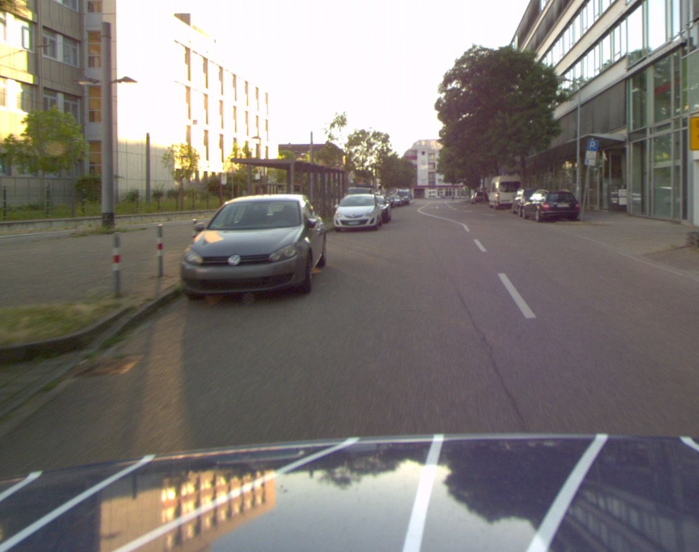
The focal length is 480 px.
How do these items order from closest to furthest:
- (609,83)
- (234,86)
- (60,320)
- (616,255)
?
(60,320)
(616,255)
(609,83)
(234,86)

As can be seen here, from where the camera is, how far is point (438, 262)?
10659 mm

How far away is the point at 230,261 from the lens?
680 centimetres

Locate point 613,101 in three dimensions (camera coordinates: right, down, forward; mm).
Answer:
(13673, -8840, 21959)

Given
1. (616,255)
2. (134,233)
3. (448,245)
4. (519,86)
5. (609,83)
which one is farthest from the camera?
(519,86)

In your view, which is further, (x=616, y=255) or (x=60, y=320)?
(x=616, y=255)

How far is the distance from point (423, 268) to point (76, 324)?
19.4ft

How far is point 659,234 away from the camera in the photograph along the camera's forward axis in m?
13.5

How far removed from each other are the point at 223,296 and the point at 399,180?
6377cm

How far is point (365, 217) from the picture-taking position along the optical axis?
1863 centimetres

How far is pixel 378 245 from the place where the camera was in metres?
14.6

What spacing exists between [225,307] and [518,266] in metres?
5.54

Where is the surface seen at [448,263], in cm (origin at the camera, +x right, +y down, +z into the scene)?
(220, -26, 1037)

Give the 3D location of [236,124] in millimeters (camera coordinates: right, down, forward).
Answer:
(-15975, -22319, 72100)

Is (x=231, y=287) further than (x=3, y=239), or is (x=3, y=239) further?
(x=3, y=239)

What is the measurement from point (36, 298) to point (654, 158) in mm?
20497

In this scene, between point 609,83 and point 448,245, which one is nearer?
point 448,245

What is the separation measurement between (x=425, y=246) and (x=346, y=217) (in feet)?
18.5

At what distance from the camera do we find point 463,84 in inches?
1139

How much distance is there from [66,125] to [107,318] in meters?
30.5

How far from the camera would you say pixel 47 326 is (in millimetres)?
6338

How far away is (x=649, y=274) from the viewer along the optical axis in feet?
25.9

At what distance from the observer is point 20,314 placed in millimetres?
6905
